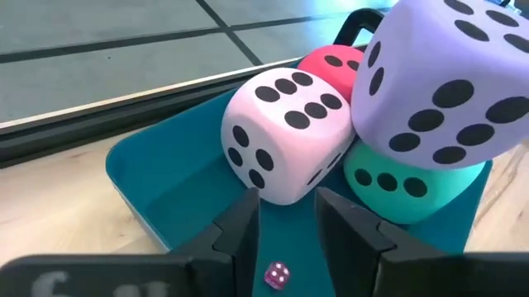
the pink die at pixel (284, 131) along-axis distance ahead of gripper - 0.064 metres
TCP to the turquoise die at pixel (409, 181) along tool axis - 0.084 metres
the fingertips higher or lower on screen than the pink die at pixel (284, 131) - lower
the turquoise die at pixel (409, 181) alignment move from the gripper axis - right by 0.097 metres, down by 0.035 metres
